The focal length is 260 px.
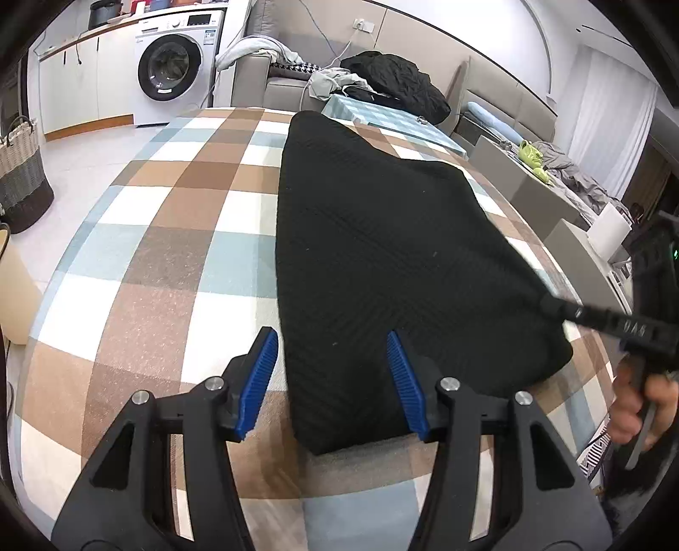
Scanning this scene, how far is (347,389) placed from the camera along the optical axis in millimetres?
144

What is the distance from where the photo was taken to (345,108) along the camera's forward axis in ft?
4.04

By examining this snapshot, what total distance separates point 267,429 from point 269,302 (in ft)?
0.30

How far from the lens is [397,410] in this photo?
0.14 meters

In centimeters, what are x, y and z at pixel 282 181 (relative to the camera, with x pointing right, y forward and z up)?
(-5.0, 25.4, 8.9)

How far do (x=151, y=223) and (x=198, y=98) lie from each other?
1.90 m

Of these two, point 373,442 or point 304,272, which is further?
point 304,272

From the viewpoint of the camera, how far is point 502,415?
0.205ft

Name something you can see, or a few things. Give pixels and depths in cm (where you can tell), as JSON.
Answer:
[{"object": "black jacket", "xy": [395, 81], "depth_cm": 148.5}, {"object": "washing machine", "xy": [174, 72], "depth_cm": 123.9}, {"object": "checked tablecloth", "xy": [178, 237], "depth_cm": 20.8}, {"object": "woven basket", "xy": [21, 178]}, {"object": "black ribbed knit garment", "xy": [382, 263], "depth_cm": 22.2}]

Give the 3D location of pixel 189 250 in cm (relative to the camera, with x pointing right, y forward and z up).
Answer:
(-12.2, 20.2, 1.6)

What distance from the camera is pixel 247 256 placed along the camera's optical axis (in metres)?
0.21

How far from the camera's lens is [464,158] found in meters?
1.21

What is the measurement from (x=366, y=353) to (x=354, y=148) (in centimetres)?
28.5

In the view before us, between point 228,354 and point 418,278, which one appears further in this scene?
point 418,278

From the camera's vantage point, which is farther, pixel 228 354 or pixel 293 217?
pixel 293 217

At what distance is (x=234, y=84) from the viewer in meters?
1.37

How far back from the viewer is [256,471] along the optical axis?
0.360ft

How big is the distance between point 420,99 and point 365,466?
6.492 ft
